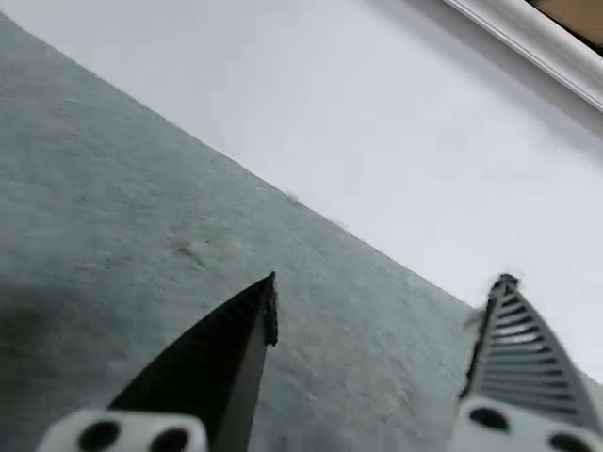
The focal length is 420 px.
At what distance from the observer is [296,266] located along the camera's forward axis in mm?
371

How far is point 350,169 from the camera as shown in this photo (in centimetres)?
44.3

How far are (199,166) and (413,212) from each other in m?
0.226

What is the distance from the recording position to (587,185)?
41.0cm

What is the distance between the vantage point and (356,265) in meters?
0.428

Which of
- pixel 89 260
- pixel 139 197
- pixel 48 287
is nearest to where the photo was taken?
pixel 48 287

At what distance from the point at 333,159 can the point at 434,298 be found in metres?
0.186

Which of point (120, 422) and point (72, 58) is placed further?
point (72, 58)

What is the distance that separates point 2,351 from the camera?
19.5cm

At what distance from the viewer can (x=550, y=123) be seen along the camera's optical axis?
1.276ft

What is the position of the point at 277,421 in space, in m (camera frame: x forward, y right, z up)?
(0.243, -0.013, -0.110)

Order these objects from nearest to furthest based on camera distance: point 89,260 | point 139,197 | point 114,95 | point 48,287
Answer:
point 48,287 < point 89,260 < point 139,197 < point 114,95

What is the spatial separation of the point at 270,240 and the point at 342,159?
0.402 feet

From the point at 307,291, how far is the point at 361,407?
10.1 cm

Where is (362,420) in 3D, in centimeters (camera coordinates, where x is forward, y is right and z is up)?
(27.6, 4.0, -12.5)

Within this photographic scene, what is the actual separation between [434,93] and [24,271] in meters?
0.352

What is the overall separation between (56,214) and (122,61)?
0.231 metres

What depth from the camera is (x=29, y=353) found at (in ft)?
0.660

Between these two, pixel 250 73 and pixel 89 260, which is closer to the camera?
pixel 89 260

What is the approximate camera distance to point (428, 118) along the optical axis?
0.406 metres

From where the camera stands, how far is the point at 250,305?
4.65 inches

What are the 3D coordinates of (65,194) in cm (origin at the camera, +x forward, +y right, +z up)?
(29.4, -16.2, 2.3)

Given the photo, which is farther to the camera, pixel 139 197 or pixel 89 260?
pixel 139 197
